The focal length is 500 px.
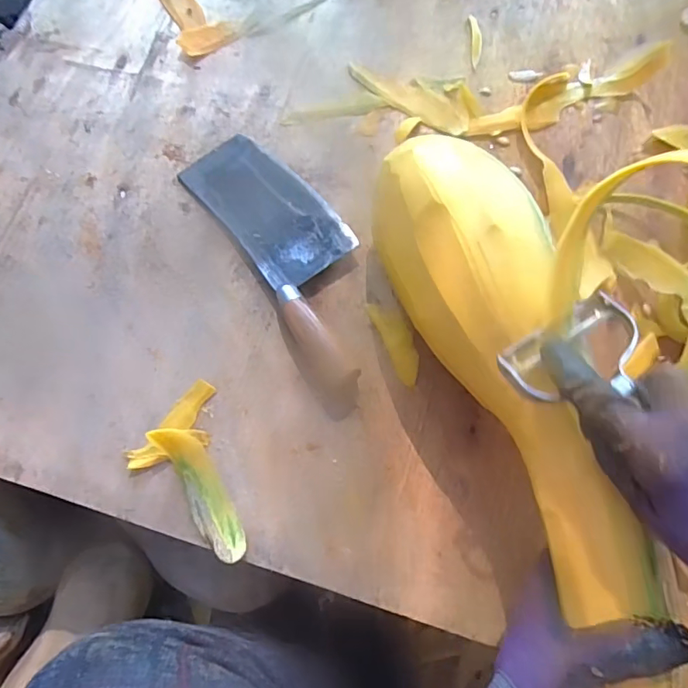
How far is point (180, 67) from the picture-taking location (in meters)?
0.527

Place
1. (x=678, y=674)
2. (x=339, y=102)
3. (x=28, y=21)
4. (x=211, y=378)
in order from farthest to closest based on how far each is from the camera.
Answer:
(x=28, y=21) > (x=339, y=102) > (x=211, y=378) > (x=678, y=674)

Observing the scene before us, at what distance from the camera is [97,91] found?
52.3 centimetres

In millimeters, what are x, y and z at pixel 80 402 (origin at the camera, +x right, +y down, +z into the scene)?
(-222, 49, 424)

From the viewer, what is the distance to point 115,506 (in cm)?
40.1

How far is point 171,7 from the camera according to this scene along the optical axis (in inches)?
21.73

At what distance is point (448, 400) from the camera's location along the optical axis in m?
0.419

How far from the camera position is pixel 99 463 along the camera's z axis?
414 millimetres

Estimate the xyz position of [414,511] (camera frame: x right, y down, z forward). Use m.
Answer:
(0.055, 0.131, 0.394)

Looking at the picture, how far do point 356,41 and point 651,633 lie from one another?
0.559 meters

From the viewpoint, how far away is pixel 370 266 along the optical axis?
17.95 inches

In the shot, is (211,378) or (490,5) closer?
(211,378)

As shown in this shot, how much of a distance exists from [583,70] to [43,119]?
551 millimetres

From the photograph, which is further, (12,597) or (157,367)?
(12,597)

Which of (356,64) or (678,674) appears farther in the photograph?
(356,64)

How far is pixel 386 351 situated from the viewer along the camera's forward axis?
43.3 centimetres

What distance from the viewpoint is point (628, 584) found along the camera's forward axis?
278 millimetres

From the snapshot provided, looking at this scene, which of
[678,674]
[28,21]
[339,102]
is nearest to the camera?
[678,674]

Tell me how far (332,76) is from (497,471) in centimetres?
41.4

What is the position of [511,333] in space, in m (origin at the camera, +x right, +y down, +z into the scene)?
(0.107, -0.007, 0.322)

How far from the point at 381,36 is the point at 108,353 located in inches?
16.70

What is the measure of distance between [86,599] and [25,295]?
31.3 cm

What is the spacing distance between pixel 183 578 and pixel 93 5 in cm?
64.6
